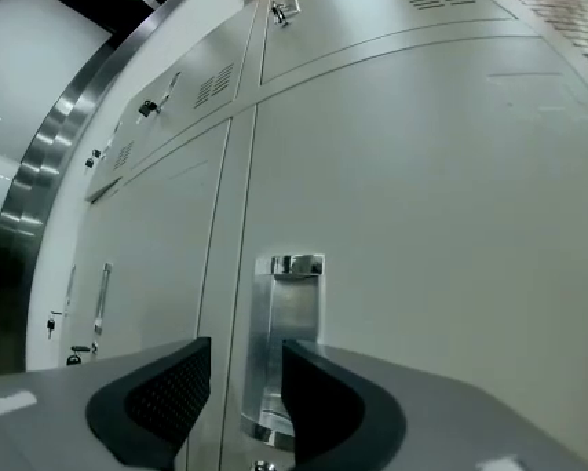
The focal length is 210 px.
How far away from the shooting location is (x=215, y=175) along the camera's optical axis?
170 mm

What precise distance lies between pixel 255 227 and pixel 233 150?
0.274 feet

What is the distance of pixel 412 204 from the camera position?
0.317 ft

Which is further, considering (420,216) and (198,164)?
(198,164)

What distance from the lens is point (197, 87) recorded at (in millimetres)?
268

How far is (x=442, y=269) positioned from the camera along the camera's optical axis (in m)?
0.083

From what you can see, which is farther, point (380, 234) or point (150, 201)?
point (150, 201)

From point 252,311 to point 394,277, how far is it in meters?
0.077

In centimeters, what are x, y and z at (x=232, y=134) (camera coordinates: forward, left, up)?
(17.8, 5.6, 9.7)

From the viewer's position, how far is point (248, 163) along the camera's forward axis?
155mm

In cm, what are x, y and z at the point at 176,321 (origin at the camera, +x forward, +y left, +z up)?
(13.7, 8.9, -6.8)

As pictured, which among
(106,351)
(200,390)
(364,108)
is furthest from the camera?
(106,351)

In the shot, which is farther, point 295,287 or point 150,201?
point 150,201

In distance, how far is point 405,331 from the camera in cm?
8.1

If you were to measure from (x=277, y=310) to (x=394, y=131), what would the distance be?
12.0 centimetres

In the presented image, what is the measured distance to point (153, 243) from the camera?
185 mm

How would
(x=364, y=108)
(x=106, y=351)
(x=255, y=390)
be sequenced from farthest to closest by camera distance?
(x=106, y=351)
(x=364, y=108)
(x=255, y=390)

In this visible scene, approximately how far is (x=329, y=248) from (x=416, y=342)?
0.191 ft

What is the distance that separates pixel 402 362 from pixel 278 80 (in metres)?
0.231

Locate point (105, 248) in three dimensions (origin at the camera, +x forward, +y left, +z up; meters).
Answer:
(0.255, 0.309, -0.022)

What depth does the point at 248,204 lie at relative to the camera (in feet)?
0.464

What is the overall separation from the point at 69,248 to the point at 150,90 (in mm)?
527

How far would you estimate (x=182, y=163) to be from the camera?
207mm
